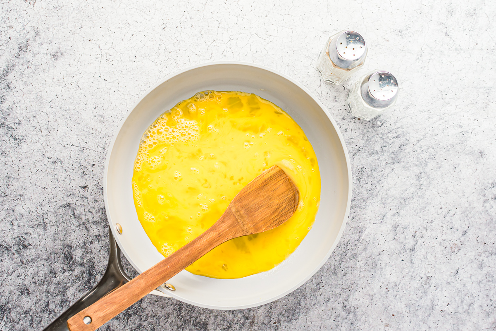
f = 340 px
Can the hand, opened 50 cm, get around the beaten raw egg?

yes

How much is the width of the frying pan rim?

about 24.9 cm

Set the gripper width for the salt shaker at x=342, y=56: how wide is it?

about 4.6 cm

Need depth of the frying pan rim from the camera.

about 35.6 cm

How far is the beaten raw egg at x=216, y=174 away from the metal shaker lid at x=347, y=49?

about 20.1 cm

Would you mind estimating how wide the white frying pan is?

about 26.8 cm

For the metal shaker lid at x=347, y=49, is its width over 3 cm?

yes

